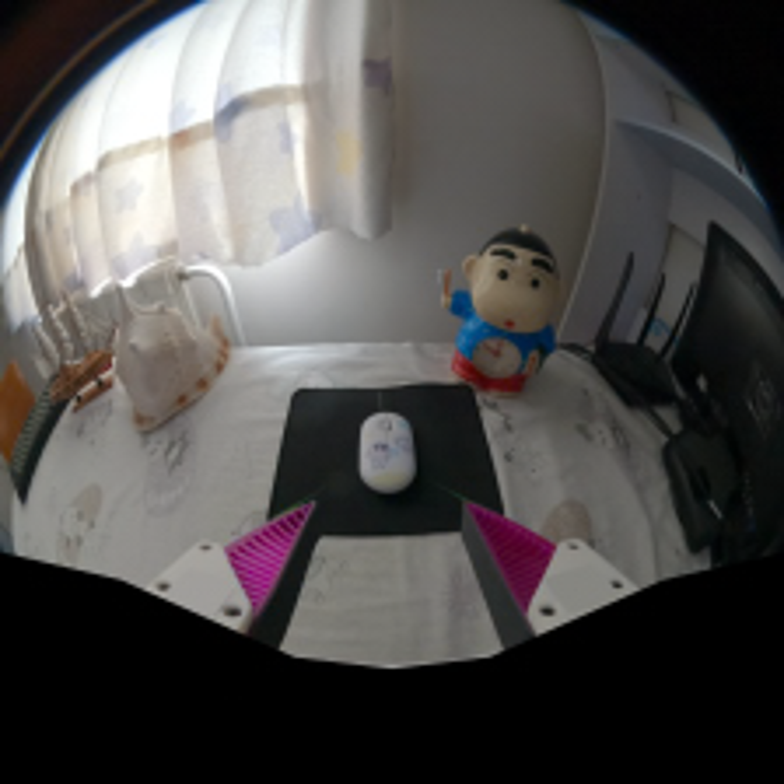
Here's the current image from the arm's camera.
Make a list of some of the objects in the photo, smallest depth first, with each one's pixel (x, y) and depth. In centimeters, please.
- cartoon boy figurine: [509, 299]; 30.1 cm
- white computer mouse: [386, 439]; 33.1 cm
- black mouse pad: [316, 463]; 33.3 cm
- white patterned tablecloth: [302, 376]; 43.1 cm

